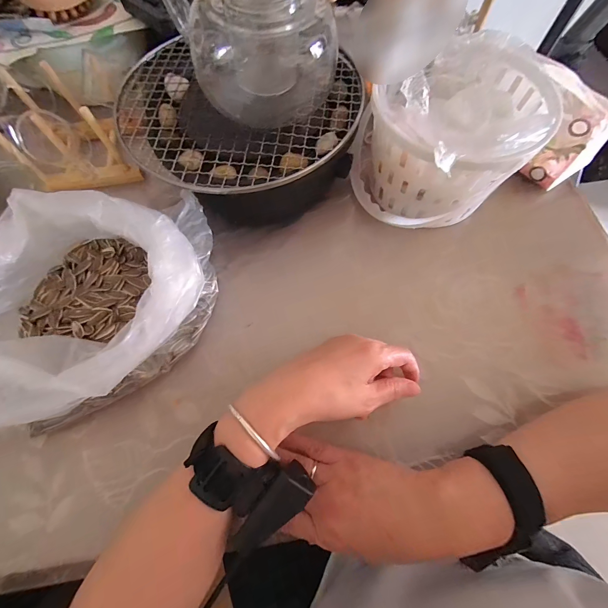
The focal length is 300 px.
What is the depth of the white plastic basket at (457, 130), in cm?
34.6
